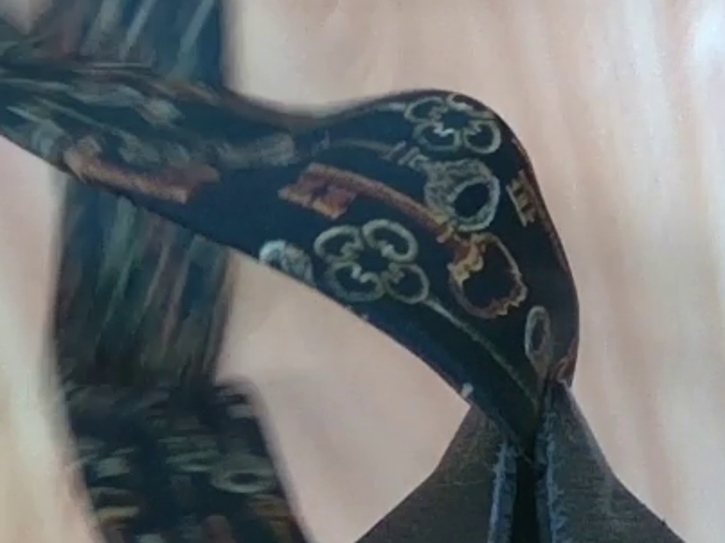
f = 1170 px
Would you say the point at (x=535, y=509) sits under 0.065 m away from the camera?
no
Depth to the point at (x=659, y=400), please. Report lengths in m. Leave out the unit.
0.281
